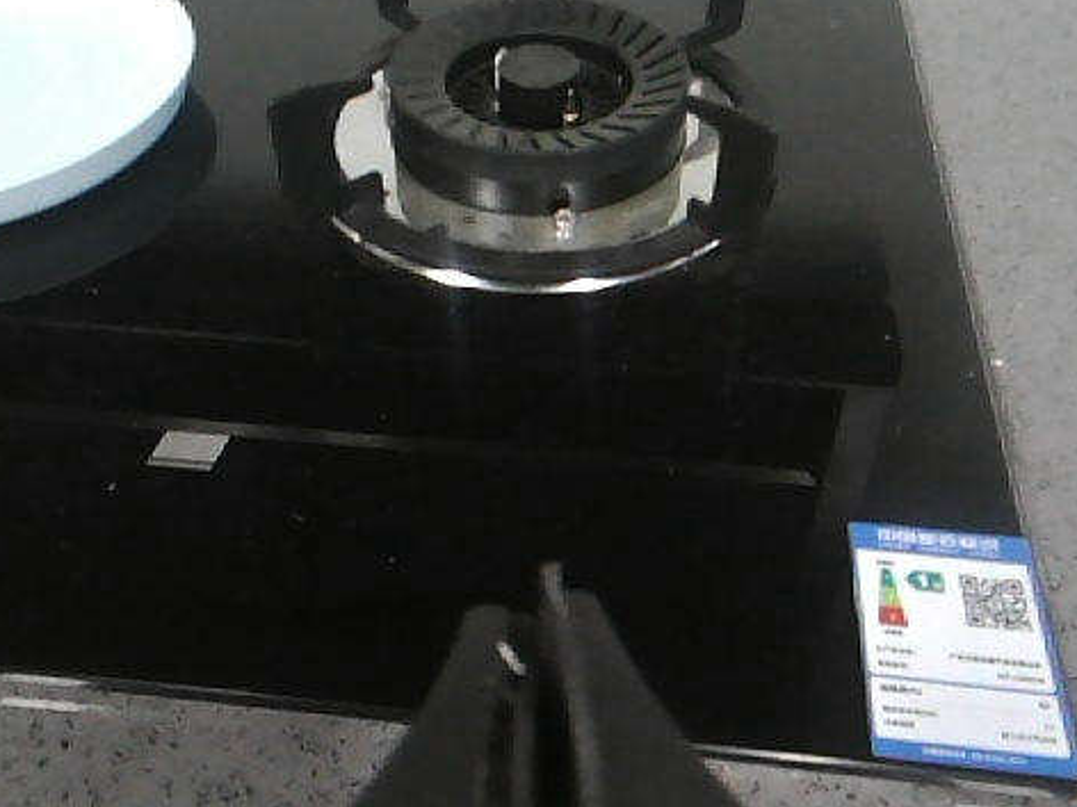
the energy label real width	4.7 cm
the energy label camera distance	27.0 cm
